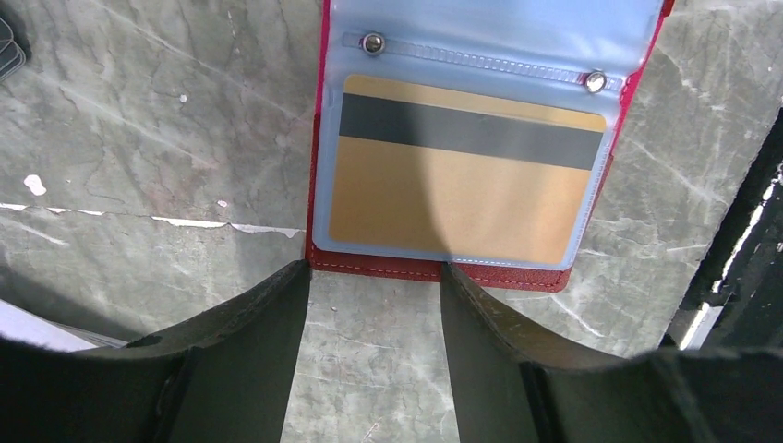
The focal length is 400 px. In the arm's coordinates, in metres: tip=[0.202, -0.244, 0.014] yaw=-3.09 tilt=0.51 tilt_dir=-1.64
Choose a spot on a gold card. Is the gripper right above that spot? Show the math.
Gold card: at (462, 198)
Spot straight below the gripper: (374, 268)
Gap right in the picture ≈ 0.030 m
Gap up in the picture ≈ 0.031 m
Picture right, in the arm's axes = (cos(yaw), sin(yaw)) = (cos(-3.09), sin(-3.09)) = (-0.999, -0.052)
Picture up, in the arm's axes = (-sin(yaw), cos(yaw)) = (0.052, -0.999)
Move = gap right × picture right + gap up × picture up = 0.030 × (-0.999, -0.052) + 0.031 × (0.052, -0.999) = (-0.028, -0.033) m
Goal = tip + move = (0.202, -0.244) + (-0.028, -0.033) = (0.174, -0.277) m
Length of the move = √((-0.028)² + (-0.033)²) = 0.043 m
Lined up (within 0.02 m)? 0.043 ≥ 0.02, so no
